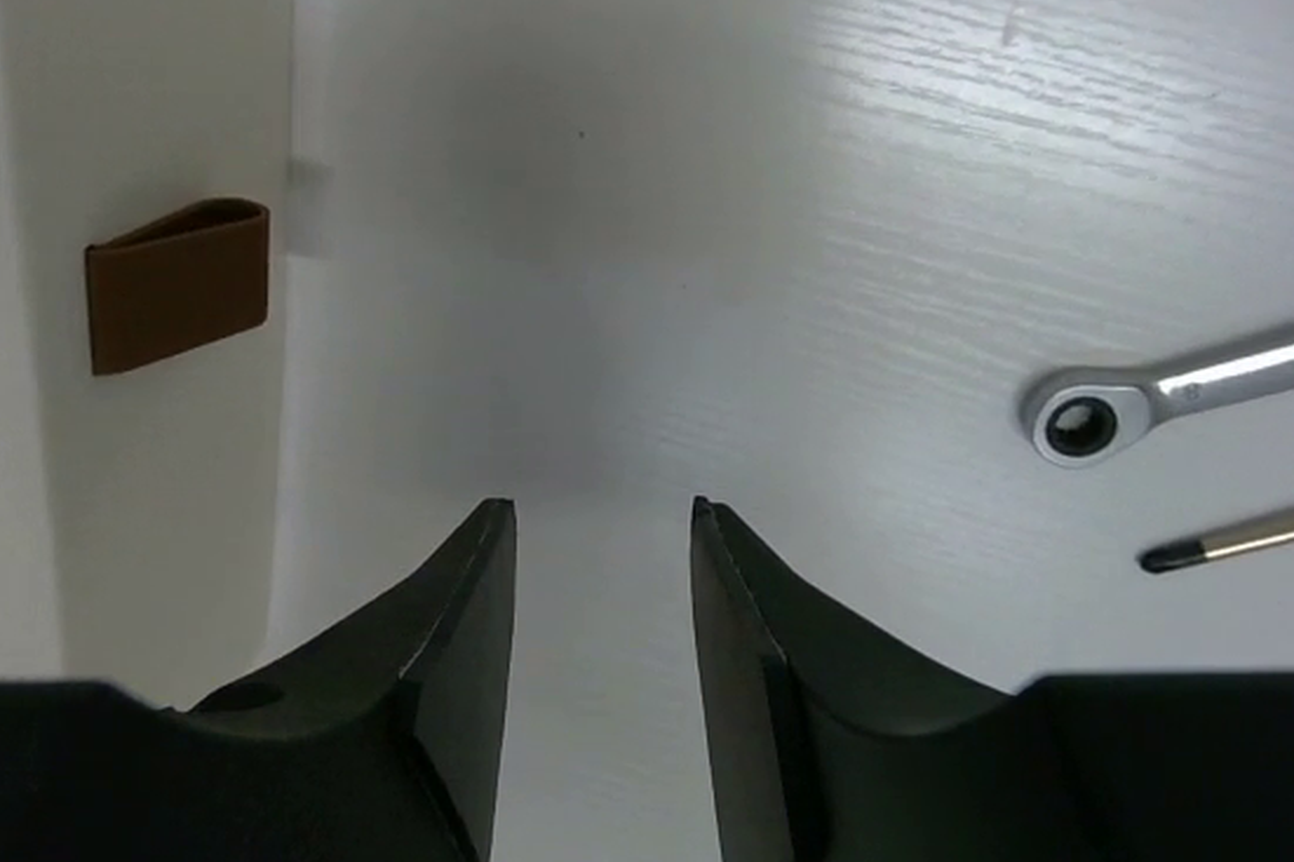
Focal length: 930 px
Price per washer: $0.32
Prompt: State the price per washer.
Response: The price per washer is $0.32.

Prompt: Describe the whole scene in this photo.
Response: Two dark gripper fingers reach in from the bottom edge over a pale surface with a faint wood grain. On the left, a folded brown tab or loop is fixed to an off-white panel. On the right, the ring end of a silver wrench and a thin metal rod with a dark tip come in from the edge.

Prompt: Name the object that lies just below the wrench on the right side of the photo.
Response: A thin, dark-tipped metal rod

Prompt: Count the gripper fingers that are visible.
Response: There are two gripper fingers.

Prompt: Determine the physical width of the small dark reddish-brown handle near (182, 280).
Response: 0.8 in.

